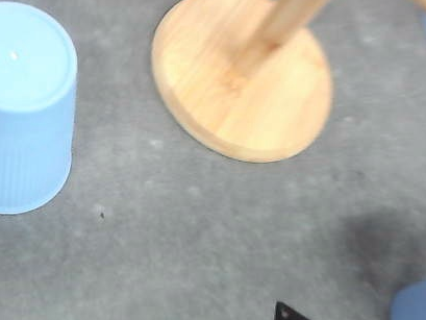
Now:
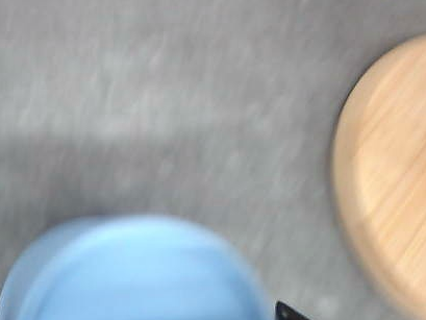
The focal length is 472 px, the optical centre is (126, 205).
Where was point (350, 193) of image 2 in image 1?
[161, 76]
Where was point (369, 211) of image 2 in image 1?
[173, 84]
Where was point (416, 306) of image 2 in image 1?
[209, 138]
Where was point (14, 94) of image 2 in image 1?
out of view
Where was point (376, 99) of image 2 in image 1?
[171, 23]
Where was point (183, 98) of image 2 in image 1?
hidden
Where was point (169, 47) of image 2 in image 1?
out of view
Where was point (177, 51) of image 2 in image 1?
[45, 0]
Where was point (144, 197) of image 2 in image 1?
hidden
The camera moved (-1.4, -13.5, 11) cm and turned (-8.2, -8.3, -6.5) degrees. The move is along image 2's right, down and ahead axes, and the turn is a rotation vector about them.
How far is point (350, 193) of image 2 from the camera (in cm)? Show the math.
Match in image 1: (161, 76)
Lens distortion: small
Without the rotation = (161, 76) rotated by (8.2, 8.3, 6.5) degrees = (254, 5)
Parallax in y = 5 − 193 = -188 px
Pixels from centre = 5 − 205 = -200 px
Depth = (focal length × move down − pixels from centre × move ahead) / parallax = (472 × (-13.5) − (-200) × 11) / (-188) = (-6372 − (-2200)) / (-188) = -4172 / (-188) = 22.2 cm
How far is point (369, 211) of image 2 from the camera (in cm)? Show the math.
Match in image 1: (173, 84)
Lens distortion: small
Without the rotation = (173, 84) rotated by (8.2, 8.3, 6.5) degrees = (266, 15)
Parallax in y = 15 − 211 = -196 px
Pixels from centre = 15 − 205 = -190 px
Depth = (focal length × move down − pixels from centre × move ahead) / parallax = (472 × (-13.5) − (-190) × 11) / (-196) = (-6372 − (-2090)) / (-196) = -4282 / (-196) = 21.8 cm
